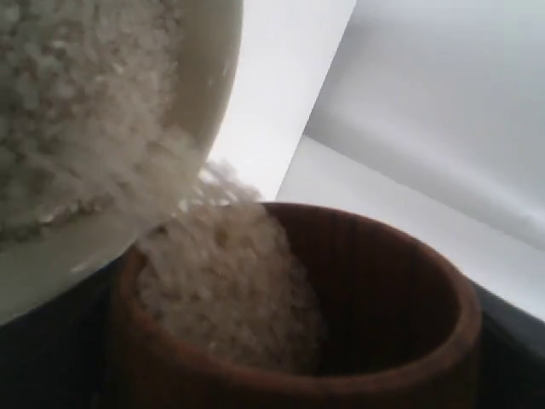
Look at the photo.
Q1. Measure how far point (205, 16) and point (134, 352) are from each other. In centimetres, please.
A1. 10.2

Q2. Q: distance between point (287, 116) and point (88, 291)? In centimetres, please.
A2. 27.0

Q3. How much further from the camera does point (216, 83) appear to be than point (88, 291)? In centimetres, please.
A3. 5.7

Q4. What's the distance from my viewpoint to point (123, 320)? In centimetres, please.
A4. 7.4

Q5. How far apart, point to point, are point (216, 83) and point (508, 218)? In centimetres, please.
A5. 29.3

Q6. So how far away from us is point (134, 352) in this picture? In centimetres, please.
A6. 6.9

